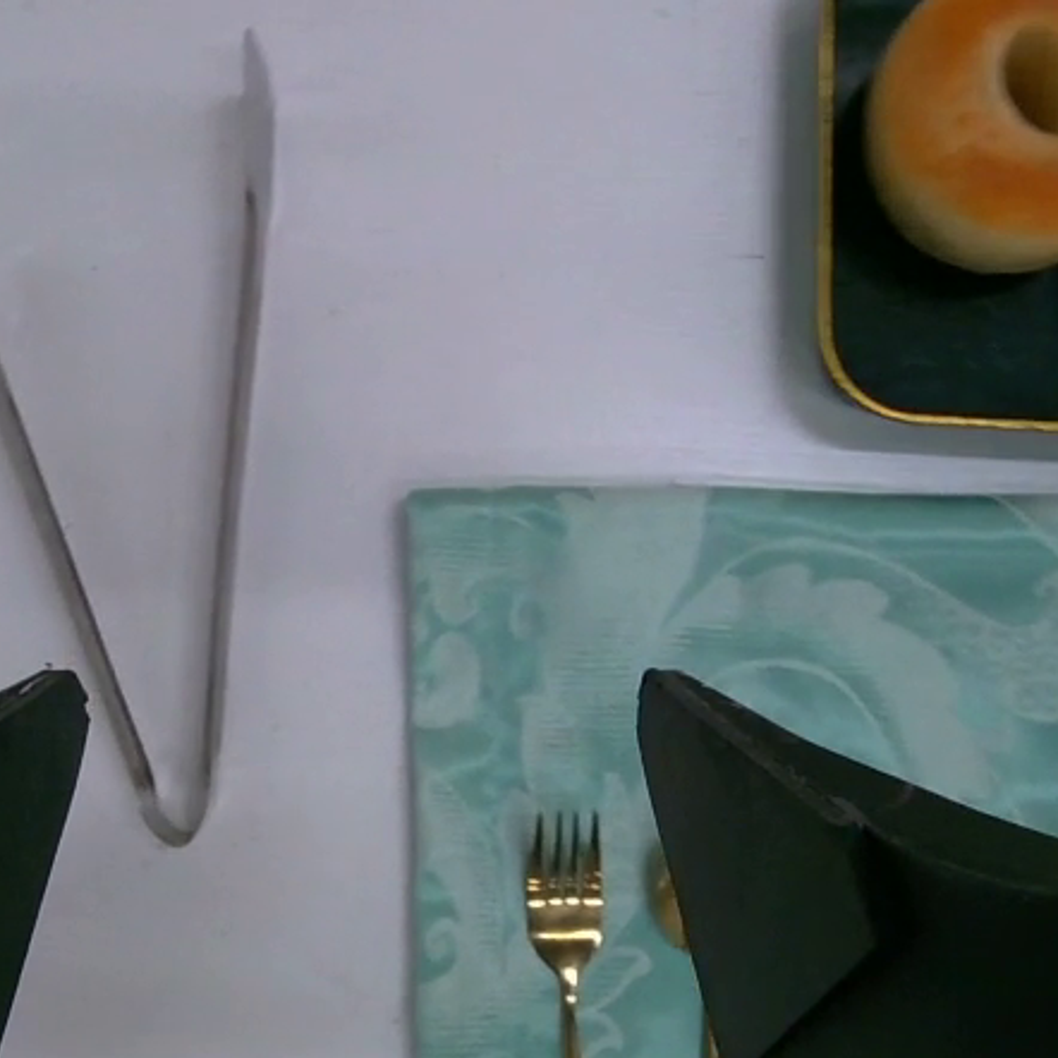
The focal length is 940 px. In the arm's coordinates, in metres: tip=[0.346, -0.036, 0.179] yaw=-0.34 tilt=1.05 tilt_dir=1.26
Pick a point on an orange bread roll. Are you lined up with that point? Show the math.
Orange bread roll: at (1008, 118)
Where the gripper would land if lowered straight down: (396, 716)
Error right in the image ≈ 0.195 m
Error up in the image ≈ 0.181 m
Image right, in the arm's axes = (cos(yaw), sin(yaw)) = (cos(-0.34), sin(-0.34)) = (0.943, -0.333)
Image up, in the arm's axes = (-sin(yaw), cos(yaw)) = (0.333, 0.943)
Move = error right × image right + error up × image up = 0.195 × (0.943, -0.333) + 0.181 × (0.333, 0.943) = (0.244, 0.106) m
Goal = tip + move = (0.346, -0.036) + (0.244, 0.106) = (0.590, 0.070) m
Distance to move = √(0.244² + 0.106²) = 0.266 m
Lined up (within 0.02 m)? 0.266 ≥ 0.02, so no
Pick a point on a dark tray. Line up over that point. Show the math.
Dark tray: at (927, 341)
Where the gripper would land if lowered straight down: (396, 716)
Error right in the image ≈ 0.185 m
Error up in the image ≈ 0.126 m
Image right, in the arm's axes = (cos(yaw), sin(yaw)) = (cos(-0.34), sin(-0.34)) = (0.943, -0.333)
Image up, in the arm's axes = (-sin(yaw), cos(yaw)) = (0.333, 0.943)
Move = error right × image right + error up × image up = 0.185 × (0.943, -0.333) + 0.126 × (0.333, 0.943) = (0.216, 0.057) m
Goal = tip + move = (0.346, -0.036) + (0.216, 0.057) = (0.562, 0.021) m
Distance to move = √(0.216² + 0.057²) = 0.223 m
Lined up before the move (within 0.02 m)? 0.223 ≥ 0.02, so no
